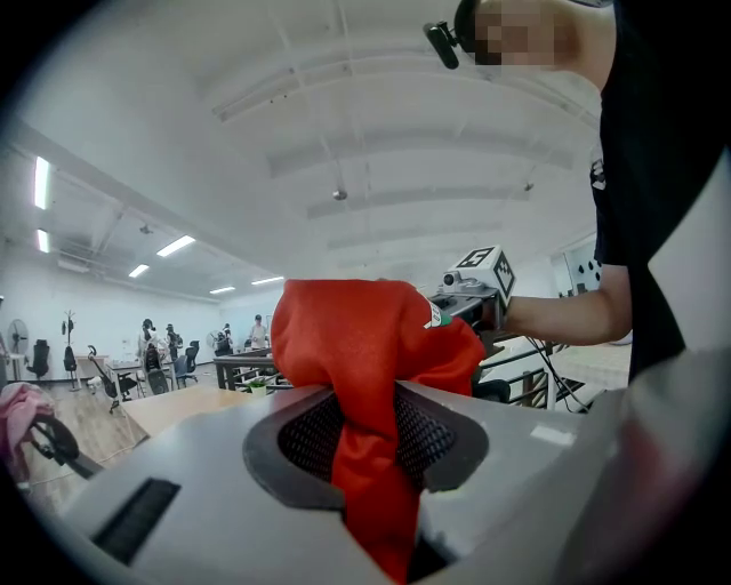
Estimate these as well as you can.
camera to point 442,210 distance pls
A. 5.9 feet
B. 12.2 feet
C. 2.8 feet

B

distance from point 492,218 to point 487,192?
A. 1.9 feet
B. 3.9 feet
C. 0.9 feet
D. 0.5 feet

B

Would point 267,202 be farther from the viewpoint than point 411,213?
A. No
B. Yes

A

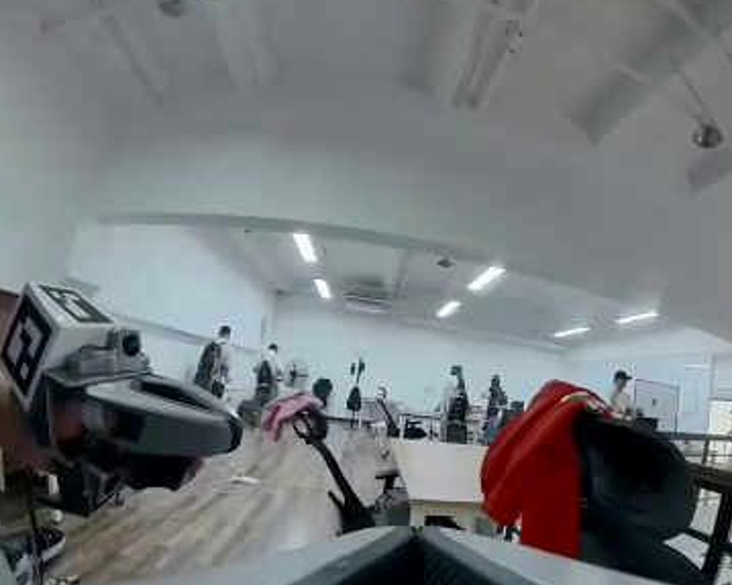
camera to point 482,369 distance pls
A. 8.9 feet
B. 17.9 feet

B

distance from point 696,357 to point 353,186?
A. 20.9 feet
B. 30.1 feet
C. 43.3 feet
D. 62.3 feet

A

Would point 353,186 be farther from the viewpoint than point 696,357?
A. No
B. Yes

A

